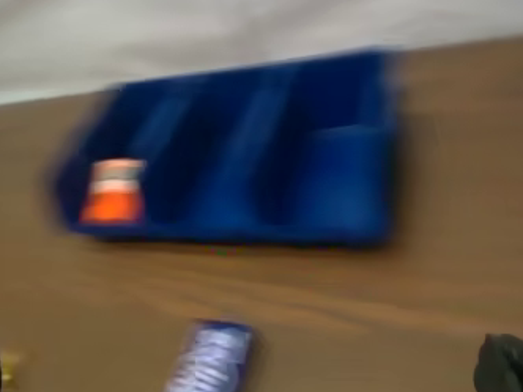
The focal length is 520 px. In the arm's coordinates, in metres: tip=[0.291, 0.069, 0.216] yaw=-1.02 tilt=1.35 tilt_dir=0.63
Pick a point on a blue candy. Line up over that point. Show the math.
Blue candy: at (210, 378)
Where the gripper would land: below the image
Offset right in the image ≈ -0.095 m
Offset up in the image ≈ 0.104 m
Image right, in the arm's axes = (cos(yaw), sin(yaw)) = (cos(-1.02), sin(-1.02)) = (0.523, -0.852)
Image up, in the arm's axes = (-sin(yaw), cos(yaw)) = (0.852, 0.523)
Move = offset right × image right + offset up × image up = -0.095 × (0.523, -0.852) + 0.104 × (0.852, 0.523) = (0.039, 0.135) m
Goal = tip + move = (0.291, 0.069) + (0.039, 0.135) = (0.330, 0.204) m
Length of the move = √(0.039² + 0.135²) = 0.141 m
Lined up before the move (within 0.02 m)? 0.141 ≥ 0.02, so no
